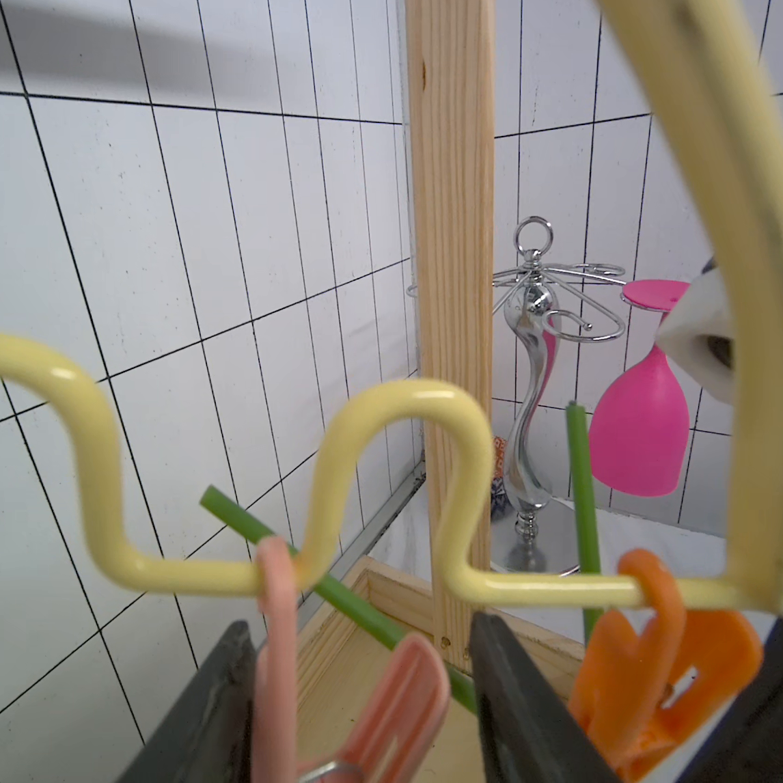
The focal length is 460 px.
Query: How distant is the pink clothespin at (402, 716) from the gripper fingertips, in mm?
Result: 17
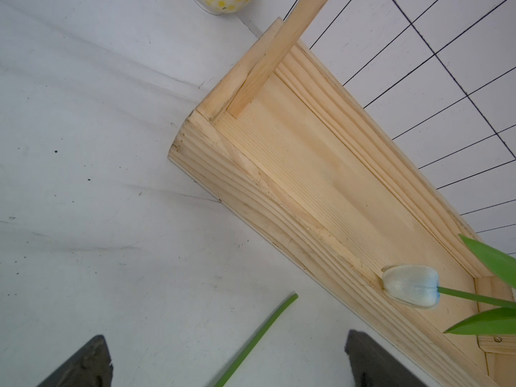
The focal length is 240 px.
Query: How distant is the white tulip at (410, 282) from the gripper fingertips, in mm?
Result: 186
